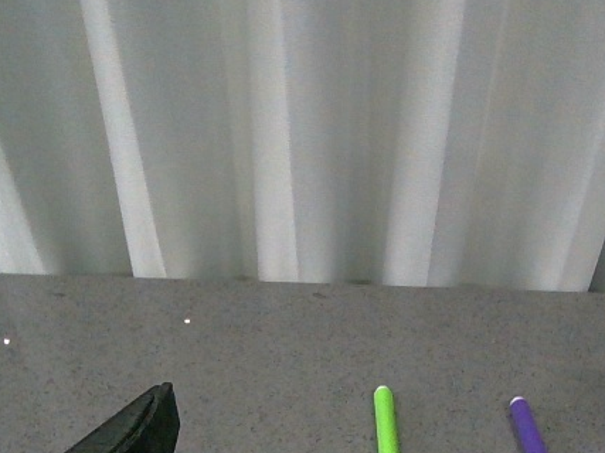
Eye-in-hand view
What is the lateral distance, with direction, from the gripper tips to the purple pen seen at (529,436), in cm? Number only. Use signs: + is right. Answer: 13.5
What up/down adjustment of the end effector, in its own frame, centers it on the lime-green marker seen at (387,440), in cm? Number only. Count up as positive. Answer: -24.9
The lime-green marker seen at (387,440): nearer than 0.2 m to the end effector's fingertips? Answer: nope
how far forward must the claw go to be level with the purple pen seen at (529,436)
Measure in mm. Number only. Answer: 251
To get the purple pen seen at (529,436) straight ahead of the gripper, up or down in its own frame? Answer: down
